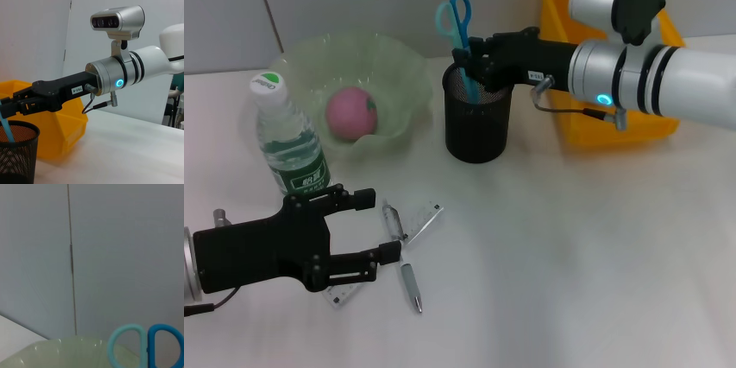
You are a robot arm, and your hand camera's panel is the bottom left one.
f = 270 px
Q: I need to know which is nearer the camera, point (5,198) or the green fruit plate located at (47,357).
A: green fruit plate located at (47,357)
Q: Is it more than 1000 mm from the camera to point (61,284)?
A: No
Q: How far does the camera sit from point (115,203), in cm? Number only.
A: 34.8
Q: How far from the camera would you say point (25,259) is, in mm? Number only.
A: 525
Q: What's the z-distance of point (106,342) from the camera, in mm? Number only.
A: 410
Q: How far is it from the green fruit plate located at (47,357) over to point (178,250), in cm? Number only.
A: 24.6
